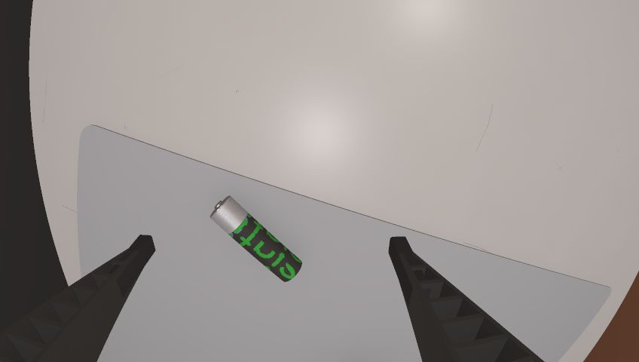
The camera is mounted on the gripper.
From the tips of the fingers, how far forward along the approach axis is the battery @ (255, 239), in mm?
9 mm.
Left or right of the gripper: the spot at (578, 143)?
Right.
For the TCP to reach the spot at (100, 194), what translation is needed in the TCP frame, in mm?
Left 100 mm, up 14 mm, forward 24 mm.
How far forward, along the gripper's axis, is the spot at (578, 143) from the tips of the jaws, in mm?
24 mm.
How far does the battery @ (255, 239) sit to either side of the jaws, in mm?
Left 6 mm.
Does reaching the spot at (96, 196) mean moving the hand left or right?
Left.
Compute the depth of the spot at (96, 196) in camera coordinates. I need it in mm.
149 mm.
